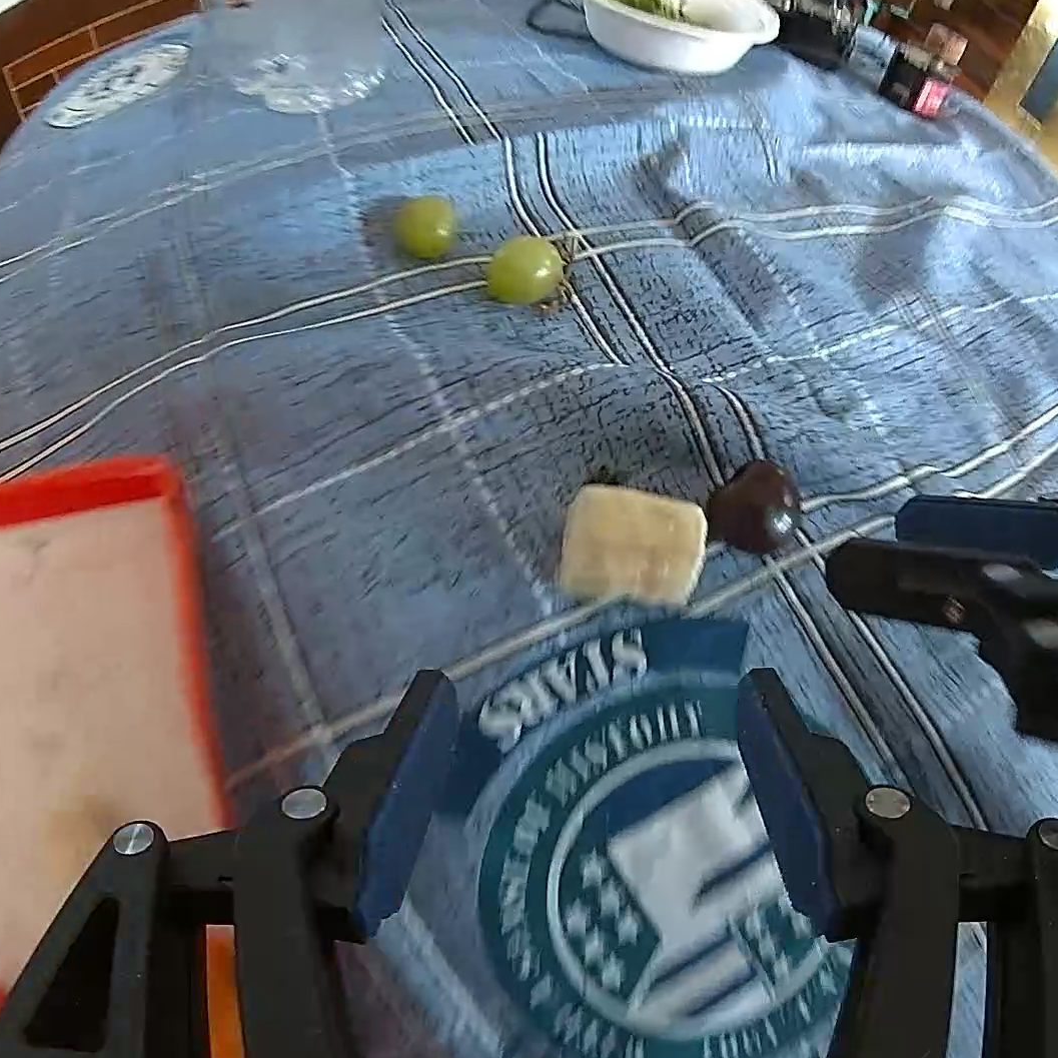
Q: What's the camera's distance to the small tan block at (628, 541)?
a: 9.6 centimetres
b: 15.8 centimetres
A: b: 15.8 centimetres
Q: For the small tan block at (628, 541), is its width over 5 centimetres?
a: No
b: Yes
A: a: No
